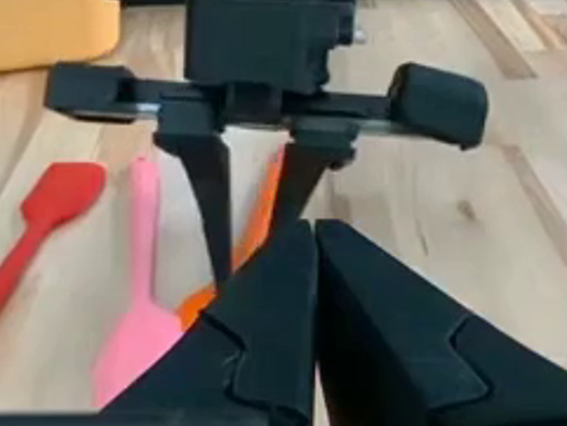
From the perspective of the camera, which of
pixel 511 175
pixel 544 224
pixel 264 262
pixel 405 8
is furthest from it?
pixel 405 8

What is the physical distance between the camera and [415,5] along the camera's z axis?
693 millimetres

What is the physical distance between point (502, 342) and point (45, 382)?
27.4 cm

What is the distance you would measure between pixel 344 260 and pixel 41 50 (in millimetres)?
544

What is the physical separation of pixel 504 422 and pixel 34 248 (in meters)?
0.360

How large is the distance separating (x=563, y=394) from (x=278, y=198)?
0.268 m

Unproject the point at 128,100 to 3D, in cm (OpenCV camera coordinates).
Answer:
(-6.9, -5.0, 33.2)

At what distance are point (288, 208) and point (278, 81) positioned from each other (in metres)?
0.071

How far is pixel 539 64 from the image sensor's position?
573 millimetres

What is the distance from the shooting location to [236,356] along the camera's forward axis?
68 mm

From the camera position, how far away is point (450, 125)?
307 mm

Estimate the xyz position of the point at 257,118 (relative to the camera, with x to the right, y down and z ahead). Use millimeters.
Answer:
(-11, -40, 317)

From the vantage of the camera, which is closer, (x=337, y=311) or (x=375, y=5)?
(x=337, y=311)

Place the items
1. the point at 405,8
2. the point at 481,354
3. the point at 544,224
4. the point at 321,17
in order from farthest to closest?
the point at 405,8 → the point at 544,224 → the point at 321,17 → the point at 481,354

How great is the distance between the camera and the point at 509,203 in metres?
0.415

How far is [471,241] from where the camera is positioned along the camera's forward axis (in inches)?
15.33

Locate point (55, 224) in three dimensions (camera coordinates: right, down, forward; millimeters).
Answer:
(-123, 6, 408)

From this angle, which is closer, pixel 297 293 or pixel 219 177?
pixel 297 293

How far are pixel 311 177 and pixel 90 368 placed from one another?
0.121m

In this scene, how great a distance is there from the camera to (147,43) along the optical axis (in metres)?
0.636

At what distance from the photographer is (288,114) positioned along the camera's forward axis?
0.318 m

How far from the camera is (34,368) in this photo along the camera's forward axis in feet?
1.055
